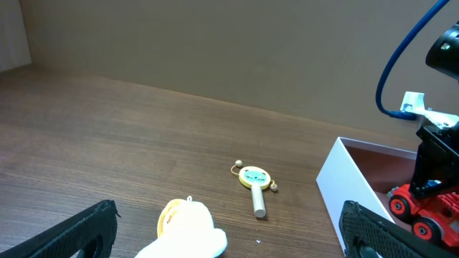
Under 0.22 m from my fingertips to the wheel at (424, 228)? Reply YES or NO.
NO
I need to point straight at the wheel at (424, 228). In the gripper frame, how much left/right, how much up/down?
right by 0.267 m, down by 0.189 m
